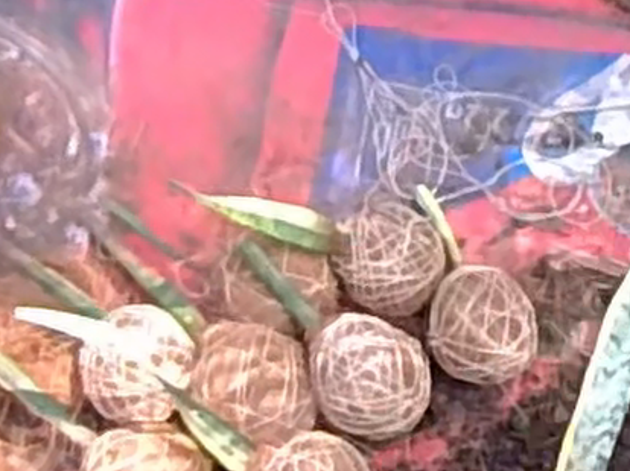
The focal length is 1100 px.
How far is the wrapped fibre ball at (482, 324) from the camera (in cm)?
68.0
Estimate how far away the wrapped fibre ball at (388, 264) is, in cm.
69.5
